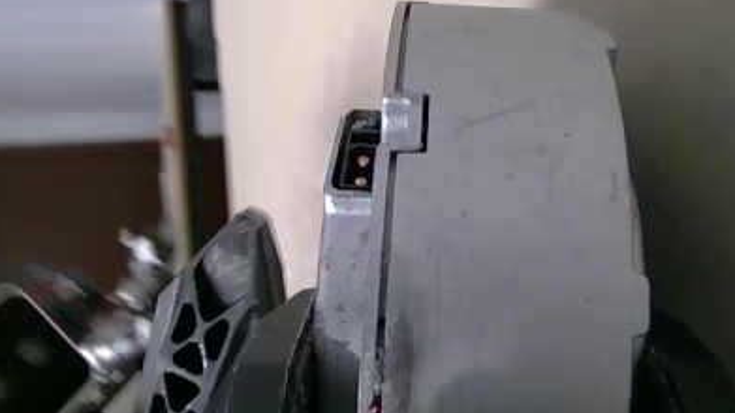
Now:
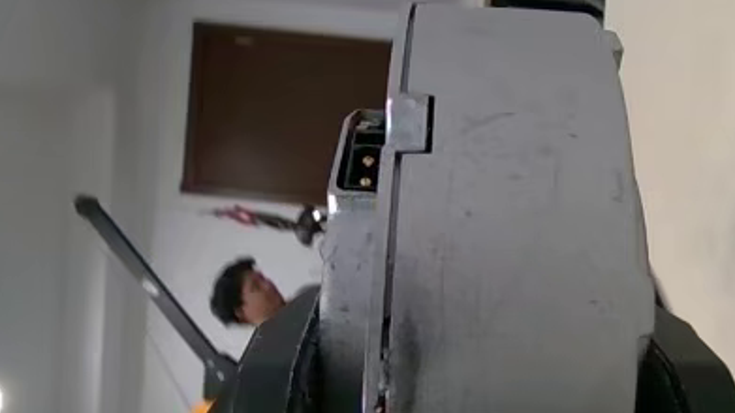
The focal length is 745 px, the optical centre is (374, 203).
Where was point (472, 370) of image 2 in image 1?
moved
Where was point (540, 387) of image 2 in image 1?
moved
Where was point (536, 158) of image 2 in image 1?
moved
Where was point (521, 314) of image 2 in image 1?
moved
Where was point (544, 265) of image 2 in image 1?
moved
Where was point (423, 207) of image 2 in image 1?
moved
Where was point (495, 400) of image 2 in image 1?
moved
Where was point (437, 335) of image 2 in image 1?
moved
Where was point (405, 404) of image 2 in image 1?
moved
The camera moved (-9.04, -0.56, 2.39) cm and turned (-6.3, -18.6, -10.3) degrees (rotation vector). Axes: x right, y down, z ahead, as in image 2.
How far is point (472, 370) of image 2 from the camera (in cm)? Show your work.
In image 1: it moved, so can't triangulate
Depth by eye ≈ 7.3 cm
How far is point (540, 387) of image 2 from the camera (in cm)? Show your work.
In image 1: it moved, so can't triangulate
Depth by eye ≈ 7.2 cm
